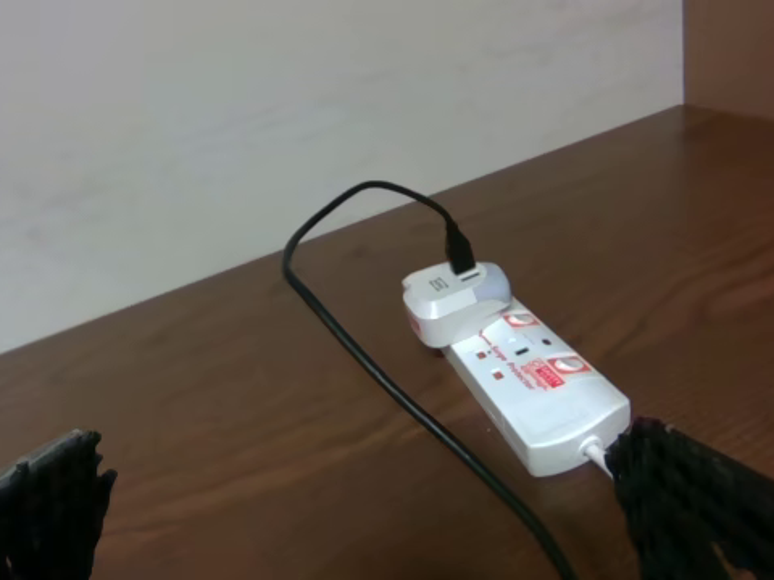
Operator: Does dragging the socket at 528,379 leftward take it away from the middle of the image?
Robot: no
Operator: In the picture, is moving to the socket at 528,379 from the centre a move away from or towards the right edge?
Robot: towards
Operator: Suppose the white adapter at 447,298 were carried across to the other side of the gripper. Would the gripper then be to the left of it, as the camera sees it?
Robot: no
